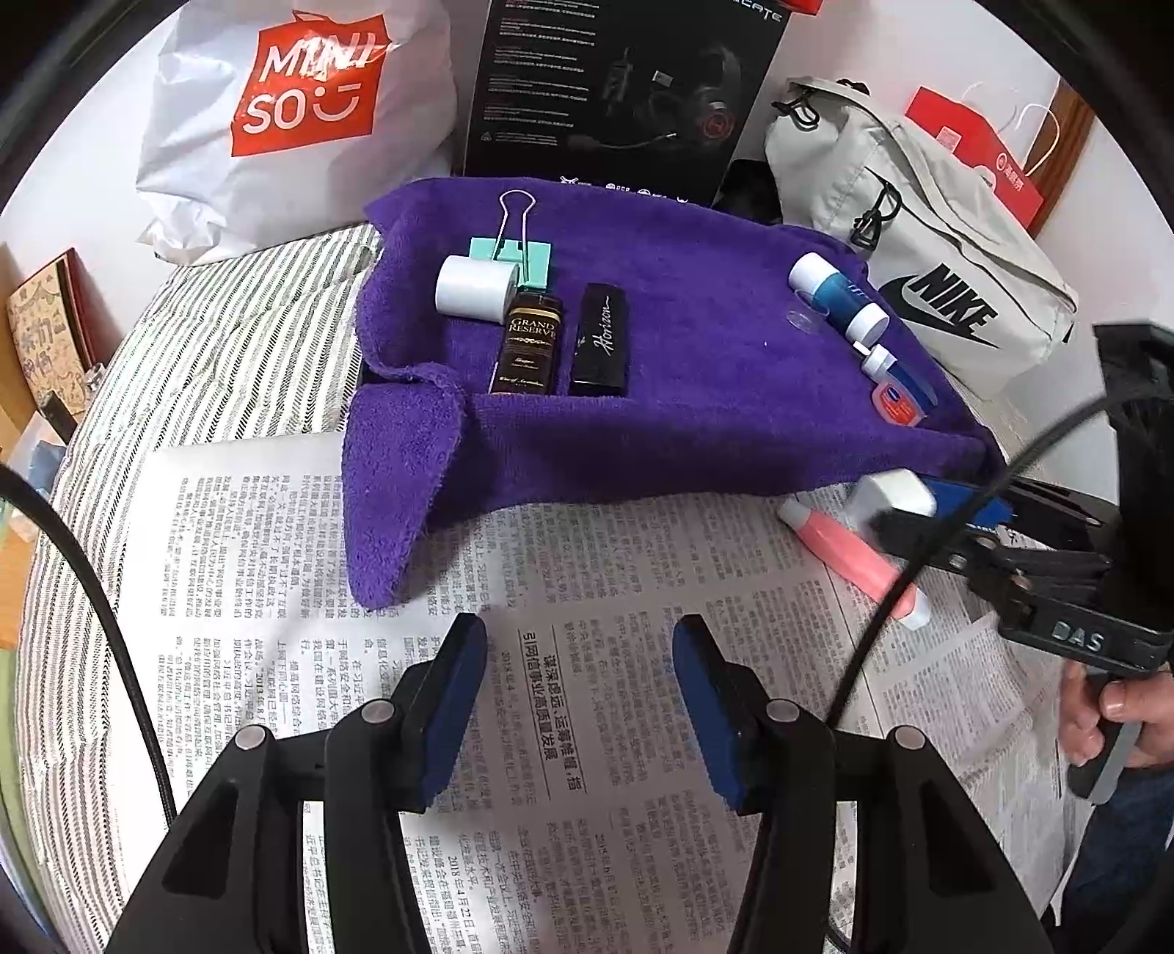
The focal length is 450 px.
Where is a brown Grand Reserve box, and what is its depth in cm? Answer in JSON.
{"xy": [528, 341], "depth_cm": 17.3}
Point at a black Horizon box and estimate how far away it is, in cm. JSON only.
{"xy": [602, 338], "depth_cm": 18.1}
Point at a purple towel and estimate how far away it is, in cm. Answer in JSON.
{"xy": [697, 411], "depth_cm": 13.8}
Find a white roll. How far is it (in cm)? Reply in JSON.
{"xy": [475, 287], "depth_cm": 16.9}
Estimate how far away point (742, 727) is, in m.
0.07
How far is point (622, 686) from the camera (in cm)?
12.6
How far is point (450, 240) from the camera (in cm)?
20.8
